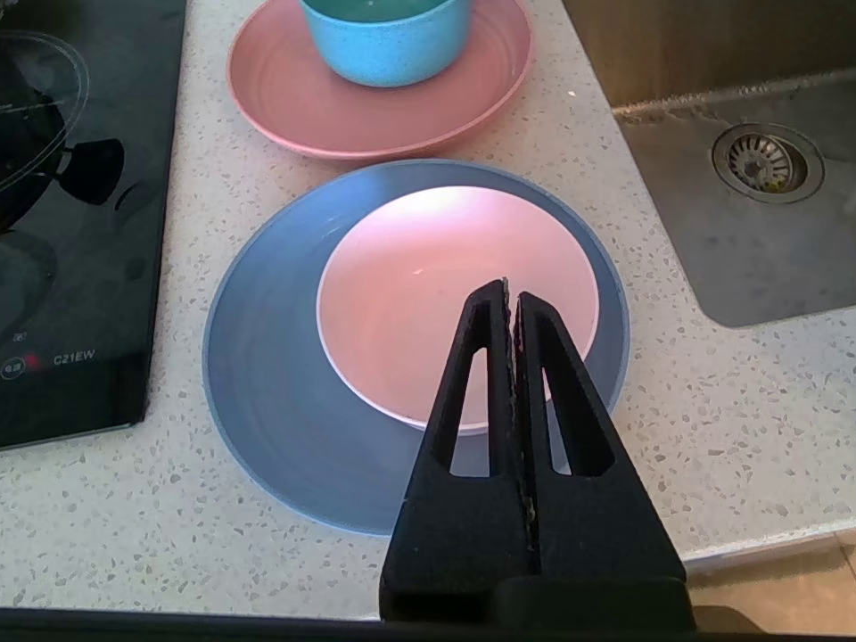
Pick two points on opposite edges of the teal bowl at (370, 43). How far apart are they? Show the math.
True size ≈ 9.4 cm
Edges: (314, 43), (465, 43)
Apparent size = 465 − 314 = 151 px
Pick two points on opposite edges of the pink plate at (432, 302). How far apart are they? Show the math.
True size ≈ 11.9 cm
Edges: (325, 349), (576, 241)
Apparent size = √((576 − 325)² + (349 − 241)²) = 273 px
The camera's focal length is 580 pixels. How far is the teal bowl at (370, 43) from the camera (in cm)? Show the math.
Distance = focal length × true size / apparent size = 580 × 9.4 / 151 = 36.1 cm
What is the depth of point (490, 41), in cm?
38.6
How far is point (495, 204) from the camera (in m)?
0.27
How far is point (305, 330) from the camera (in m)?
0.29
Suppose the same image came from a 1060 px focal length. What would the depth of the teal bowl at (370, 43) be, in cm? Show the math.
Distance = focal length × true size / apparent size = 1060 × 9.4 / 151 = 66.0 cm
